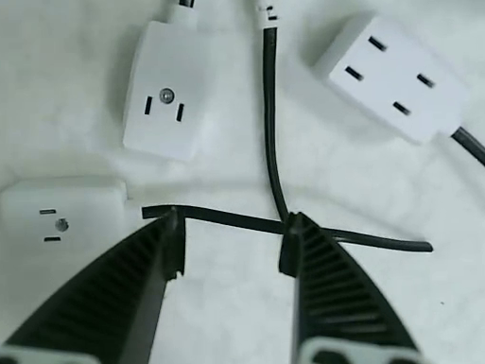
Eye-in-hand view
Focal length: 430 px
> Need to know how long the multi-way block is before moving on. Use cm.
5.7 cm
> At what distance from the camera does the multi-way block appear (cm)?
15.2 cm
